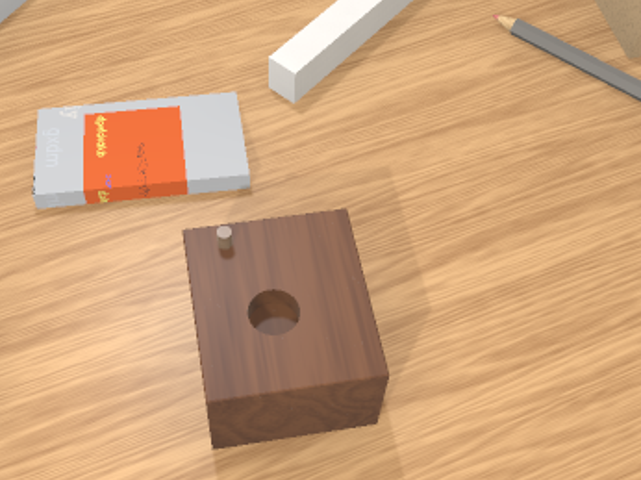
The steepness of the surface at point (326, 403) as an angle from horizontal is 90°.
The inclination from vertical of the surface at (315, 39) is 89°.
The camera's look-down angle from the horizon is 56°.
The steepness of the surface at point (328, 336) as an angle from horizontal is 0°.
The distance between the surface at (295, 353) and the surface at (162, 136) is 0.146 m.
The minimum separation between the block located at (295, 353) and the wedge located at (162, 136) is 0.047 m.
